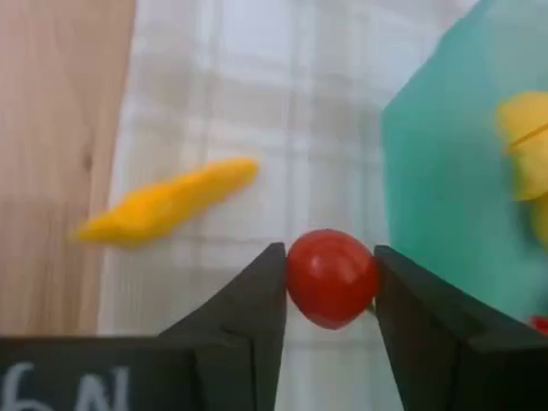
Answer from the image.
As far as I can tell, pixel (65, 243) is 131 millimeters from the camera.
The camera is separated from pixel (233, 42) by 160 millimeters.
The distance between the camera and pixel (317, 78) comes out to 173 millimeters.
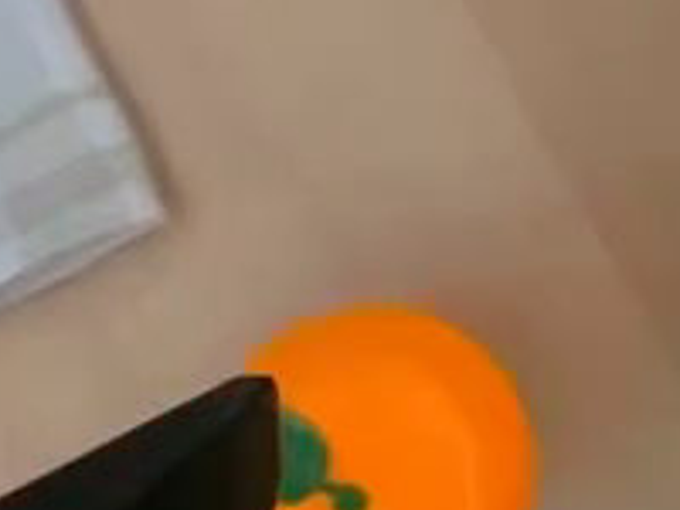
As far as I can tell, pixel (535, 117) is 187 millimeters from the camera.
The camera is separated from pixel (345, 113) by 191 millimeters.
The distance between the camera and pixel (399, 297) comes out to 191 millimeters.
